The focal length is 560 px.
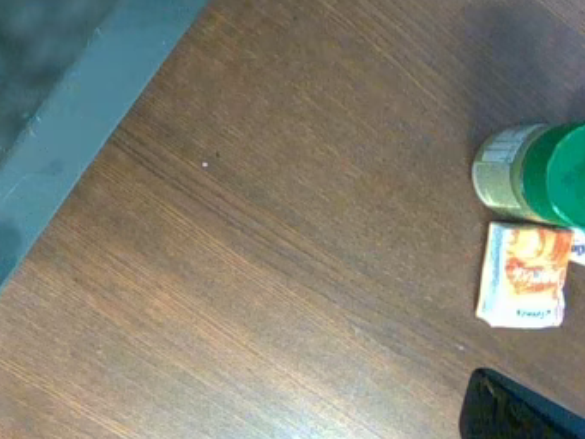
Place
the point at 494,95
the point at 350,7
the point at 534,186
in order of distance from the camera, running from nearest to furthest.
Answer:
the point at 534,186, the point at 350,7, the point at 494,95

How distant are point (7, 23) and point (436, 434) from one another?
44.2 cm

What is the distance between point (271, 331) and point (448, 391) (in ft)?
0.498

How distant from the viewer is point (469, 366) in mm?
471

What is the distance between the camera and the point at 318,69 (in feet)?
1.356

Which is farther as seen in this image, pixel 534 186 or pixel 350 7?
pixel 350 7

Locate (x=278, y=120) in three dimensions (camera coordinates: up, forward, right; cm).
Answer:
(7.2, 41.1, -1.2)

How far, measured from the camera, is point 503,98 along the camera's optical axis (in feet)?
1.475

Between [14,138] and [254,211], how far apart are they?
0.579ft

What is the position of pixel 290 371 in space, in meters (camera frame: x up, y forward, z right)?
(-0.116, 0.437, -0.003)

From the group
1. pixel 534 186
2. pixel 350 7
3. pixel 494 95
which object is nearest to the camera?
pixel 534 186

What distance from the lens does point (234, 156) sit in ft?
1.332

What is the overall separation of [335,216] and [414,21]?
0.506ft

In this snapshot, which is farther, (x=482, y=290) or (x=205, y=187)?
(x=482, y=290)

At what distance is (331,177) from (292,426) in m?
0.195

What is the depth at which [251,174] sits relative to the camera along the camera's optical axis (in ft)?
1.348

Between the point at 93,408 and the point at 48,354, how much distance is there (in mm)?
54

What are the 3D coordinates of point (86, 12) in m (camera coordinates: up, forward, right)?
(0.134, 0.339, -0.132)

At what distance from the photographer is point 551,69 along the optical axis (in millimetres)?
456

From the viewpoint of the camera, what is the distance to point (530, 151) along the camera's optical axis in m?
0.386

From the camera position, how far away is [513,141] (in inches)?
16.32

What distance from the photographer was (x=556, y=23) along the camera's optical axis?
45.2cm
